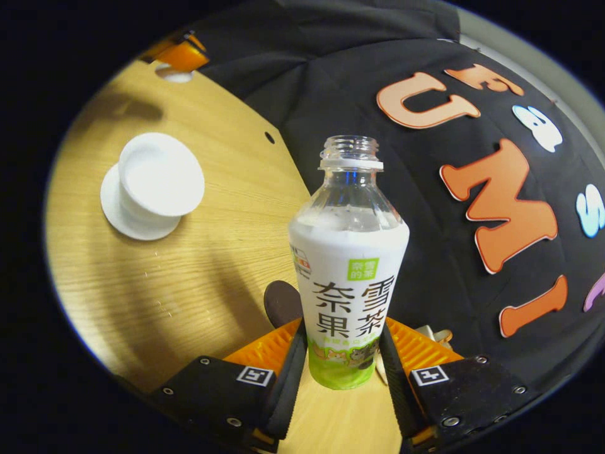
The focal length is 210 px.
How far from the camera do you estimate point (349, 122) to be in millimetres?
570

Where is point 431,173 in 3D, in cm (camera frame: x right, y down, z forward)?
(34.0, -17.2, 45.1)

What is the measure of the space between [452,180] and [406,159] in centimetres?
14.5

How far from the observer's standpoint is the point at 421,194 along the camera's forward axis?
463 millimetres

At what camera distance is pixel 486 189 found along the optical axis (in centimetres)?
36.6

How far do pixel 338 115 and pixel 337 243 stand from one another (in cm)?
68.0

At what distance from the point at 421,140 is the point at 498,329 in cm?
69.3

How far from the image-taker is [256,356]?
0.086 meters

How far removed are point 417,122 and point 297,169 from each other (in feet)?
1.403

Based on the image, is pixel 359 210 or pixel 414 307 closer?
pixel 359 210

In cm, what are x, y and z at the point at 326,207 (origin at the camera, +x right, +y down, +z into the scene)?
(1.0, -0.9, 8.4)

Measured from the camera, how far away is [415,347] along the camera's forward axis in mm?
80

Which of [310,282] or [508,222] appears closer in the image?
[310,282]

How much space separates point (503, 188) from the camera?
33.9cm

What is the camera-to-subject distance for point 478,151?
377mm

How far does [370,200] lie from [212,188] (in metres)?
0.238

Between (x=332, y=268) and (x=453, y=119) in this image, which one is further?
(x=453, y=119)

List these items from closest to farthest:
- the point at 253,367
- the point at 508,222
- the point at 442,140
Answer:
the point at 253,367
the point at 508,222
the point at 442,140

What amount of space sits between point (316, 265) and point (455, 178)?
54.5 cm

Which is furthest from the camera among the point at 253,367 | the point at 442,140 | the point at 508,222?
the point at 442,140

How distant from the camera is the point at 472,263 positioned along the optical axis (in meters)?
0.384

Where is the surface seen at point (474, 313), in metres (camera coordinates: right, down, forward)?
(0.458, 0.276, 0.359)

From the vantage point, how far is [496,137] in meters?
0.342
